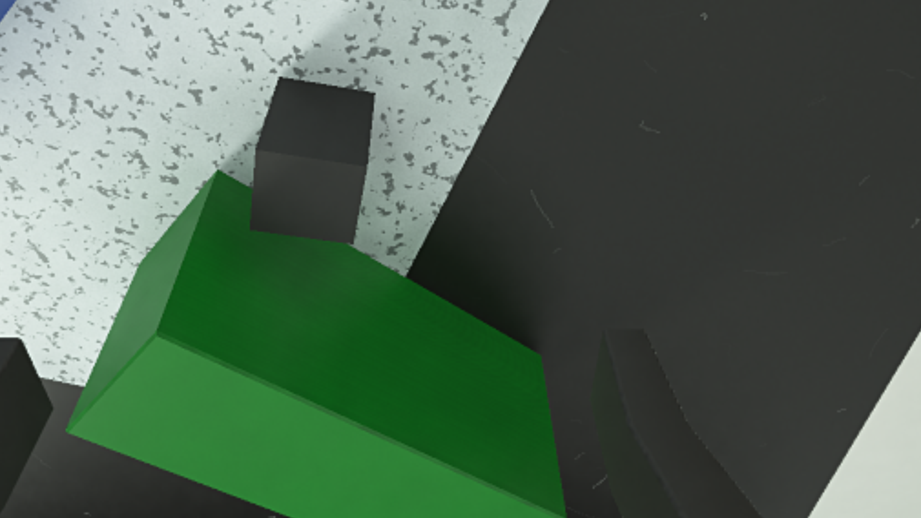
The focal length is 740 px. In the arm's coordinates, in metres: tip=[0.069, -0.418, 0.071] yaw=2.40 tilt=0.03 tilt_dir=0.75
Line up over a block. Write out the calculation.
Block: pixel (312, 161)
Going straight down, the gripper lands at: (363, 60)
Error right in the picture ≈ -0.012 m
Error up in the picture ≈ -0.009 m
Picture right, in the arm's axes = (cos(yaw), sin(yaw)) = (cos(2.40), sin(2.40)) = (-0.737, 0.675)
Picture up, in the arm's axes = (-sin(yaw), cos(yaw)) = (-0.675, -0.737)
Move = error right * picture right + error up * picture up = -0.012 * (-0.737, 0.675) + (-0.009) * (-0.675, -0.737) = (0.015, -0.001) m
Goal = tip + move = (0.069, -0.418) + (0.015, -0.001) = (0.084, -0.419) m
Length of the move = sqrt(0.015^2 + (-0.001)^2) = 0.015 m
Lined up before the move (within 0.02 m)? 0.015 < 0.02, so yes
